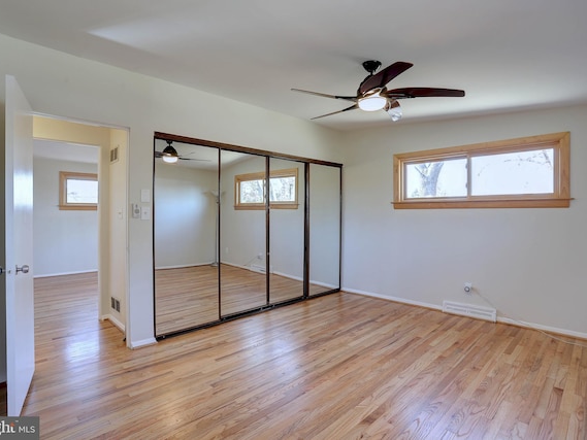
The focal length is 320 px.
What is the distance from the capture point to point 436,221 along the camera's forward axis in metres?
4.17

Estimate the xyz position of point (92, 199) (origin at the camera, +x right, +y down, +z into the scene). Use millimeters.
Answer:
(-4303, -445, 6948)

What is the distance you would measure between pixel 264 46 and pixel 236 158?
5.10 feet

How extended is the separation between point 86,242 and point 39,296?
7.19 feet

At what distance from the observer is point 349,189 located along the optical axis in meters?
5.01

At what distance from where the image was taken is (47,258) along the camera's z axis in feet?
20.9

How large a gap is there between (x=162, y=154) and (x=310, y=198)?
2182 mm

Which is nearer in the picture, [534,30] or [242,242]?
[534,30]

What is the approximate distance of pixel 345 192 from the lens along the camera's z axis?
5062 millimetres

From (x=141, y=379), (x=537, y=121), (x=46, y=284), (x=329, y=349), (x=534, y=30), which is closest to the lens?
(x=534, y=30)

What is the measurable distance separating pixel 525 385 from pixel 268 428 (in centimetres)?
190

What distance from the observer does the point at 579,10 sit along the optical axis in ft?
5.96

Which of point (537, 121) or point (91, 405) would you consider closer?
point (91, 405)

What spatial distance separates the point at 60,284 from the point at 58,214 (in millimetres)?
1730

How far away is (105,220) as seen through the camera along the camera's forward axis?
366 centimetres

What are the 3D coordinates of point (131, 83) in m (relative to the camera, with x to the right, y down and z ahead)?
(-1.45, -1.23, 2.91)

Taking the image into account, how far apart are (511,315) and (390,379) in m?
2.16

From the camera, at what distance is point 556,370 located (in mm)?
2567

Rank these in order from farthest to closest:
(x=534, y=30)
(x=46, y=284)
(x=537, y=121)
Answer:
(x=46, y=284) > (x=537, y=121) > (x=534, y=30)

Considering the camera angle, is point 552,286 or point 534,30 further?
point 552,286

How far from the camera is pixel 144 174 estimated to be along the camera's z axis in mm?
3027

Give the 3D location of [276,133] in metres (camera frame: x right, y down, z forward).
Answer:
(-0.21, -1.11, 4.10)

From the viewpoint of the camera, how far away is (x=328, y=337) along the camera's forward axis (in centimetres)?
323
